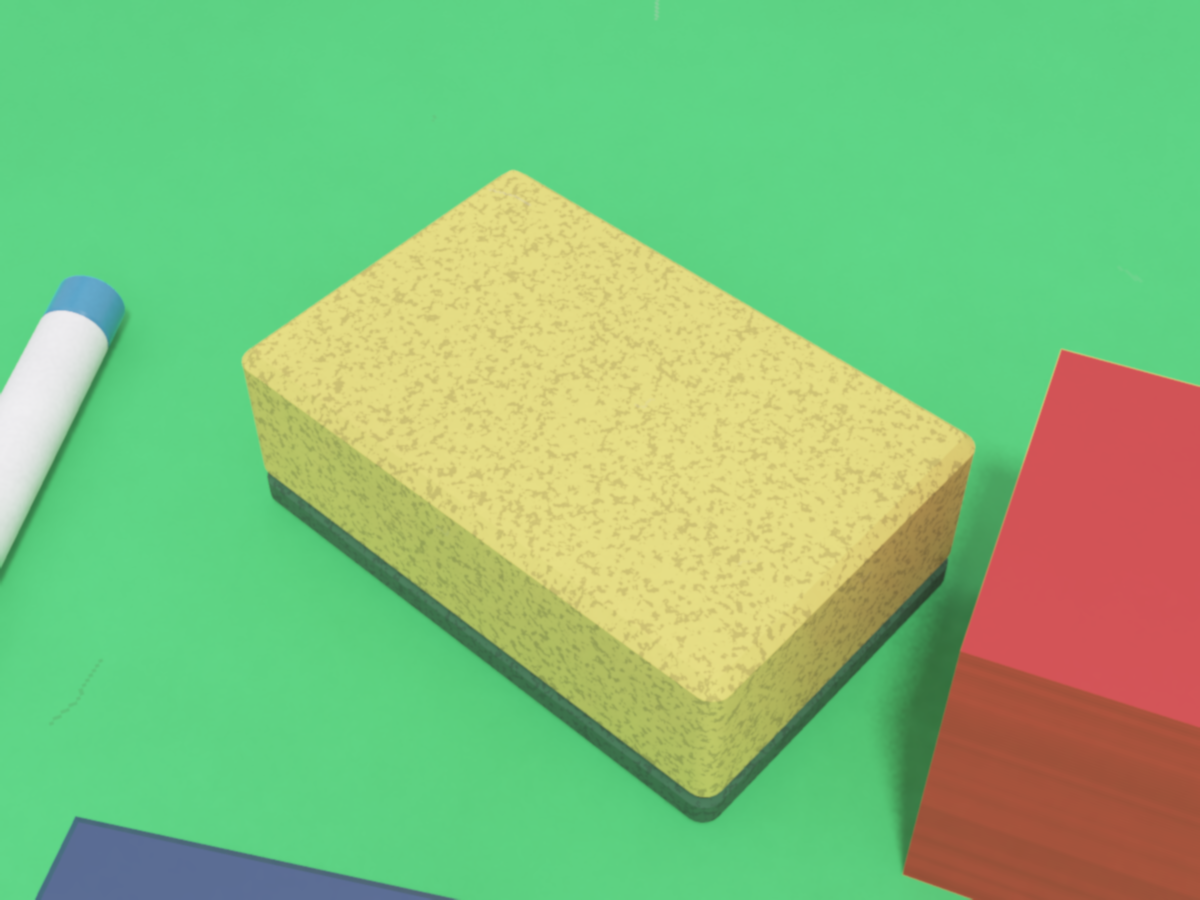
Q1. Estimate the distance between the camera and the surface at x=823, y=756. Give it in inches. Digits only.
A1. 10.1

Q2. Relative to the camera, is the surface at x=186, y=94 nearer than the sponge at x=610, y=482?
A2. no

Q3. How far into the scene is the surface at x=732, y=670, counting from the camera (inches)? Digits only.
A3. 8.9

Q4. Any idea how far the surface at x=1198, y=563 is from the sponge at x=610, y=482 (inches)? Digits only.
A4. 3.1

Q5. What distance separates the surface at x=609, y=656 from the camera (inches)? Digits only.
A5. 9.3

Q6. please estimate depth for the surface at x=1198, y=563
Give it in inches. Digits only.
A6. 8.4

Q7. In this photo, does the surface at x=271, y=268 lie less than 31 inches from the point the shot was taken from?
A7. yes

Q8. Give an estimate of the distance between the surface at x=823, y=756 and the surface at x=1134, y=560. Give it in inches. Digits only.
A8. 2.5

